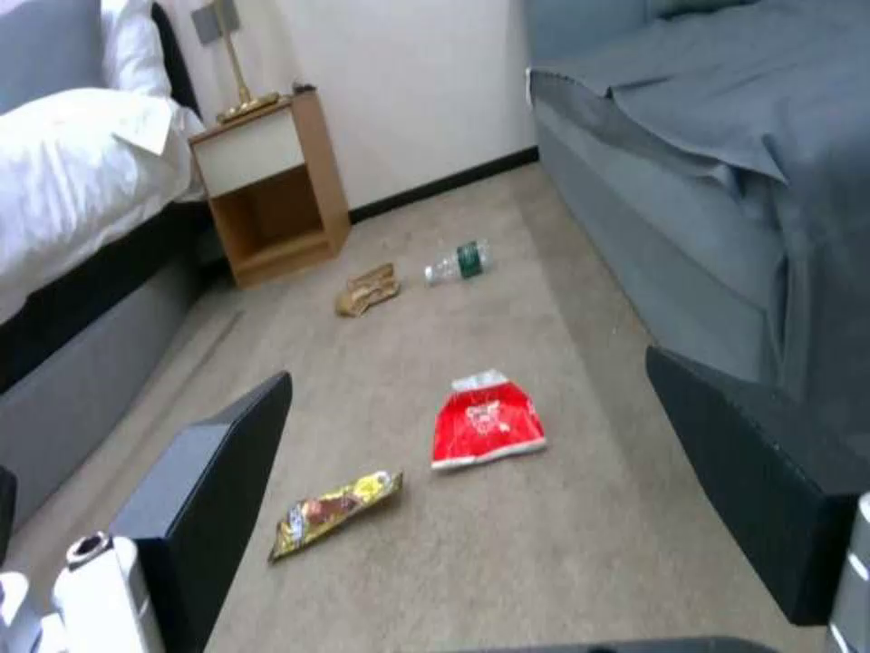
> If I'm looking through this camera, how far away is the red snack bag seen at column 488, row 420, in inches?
25.9 in.
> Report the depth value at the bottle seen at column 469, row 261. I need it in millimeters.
1146 mm.
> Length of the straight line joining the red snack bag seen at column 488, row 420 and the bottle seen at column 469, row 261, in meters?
0.537 m.
